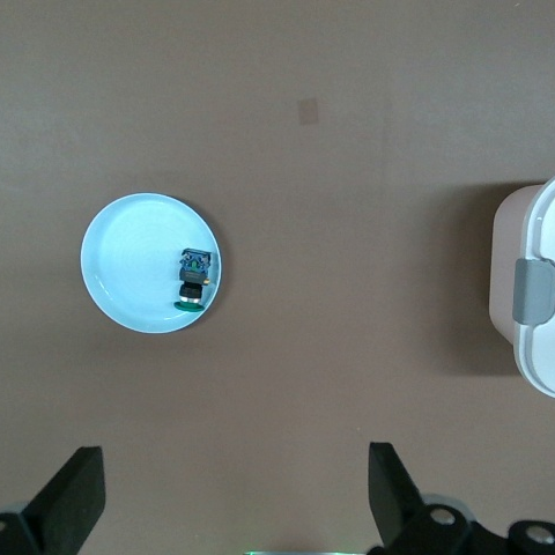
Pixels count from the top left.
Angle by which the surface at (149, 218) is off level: 2 deg
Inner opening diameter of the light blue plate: 17 cm
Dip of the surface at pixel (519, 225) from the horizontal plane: 79 deg
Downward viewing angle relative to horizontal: 78 deg
